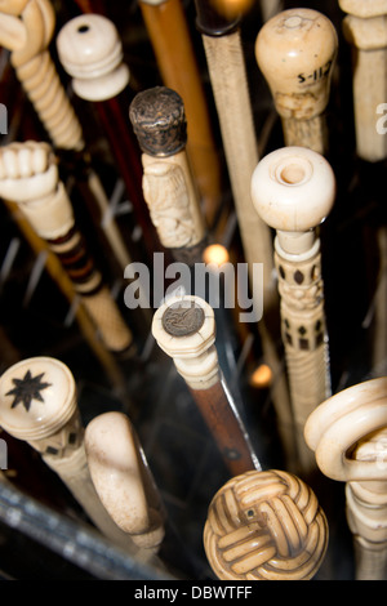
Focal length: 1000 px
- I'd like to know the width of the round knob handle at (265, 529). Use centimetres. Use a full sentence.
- The physical width of the round knob handle at (265, 529) comes out to 4.5 cm.
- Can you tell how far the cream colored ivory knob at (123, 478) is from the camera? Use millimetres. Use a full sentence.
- The cream colored ivory knob at (123, 478) appears at a camera distance of 417 mm.
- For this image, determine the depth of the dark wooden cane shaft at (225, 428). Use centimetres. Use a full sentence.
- The camera is separated from the dark wooden cane shaft at (225, 428) by 46.2 cm.
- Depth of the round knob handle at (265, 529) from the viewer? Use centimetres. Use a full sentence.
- The estimated depth of the round knob handle at (265, 529) from the camera is 41.5 cm.
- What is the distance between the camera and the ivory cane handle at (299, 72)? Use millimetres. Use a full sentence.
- Seen from the camera, the ivory cane handle at (299, 72) lies at a depth of 442 mm.
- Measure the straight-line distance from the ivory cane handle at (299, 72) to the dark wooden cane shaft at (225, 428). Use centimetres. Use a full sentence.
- The segment joining the ivory cane handle at (299, 72) and the dark wooden cane shaft at (225, 428) has a length of 16.5 cm.
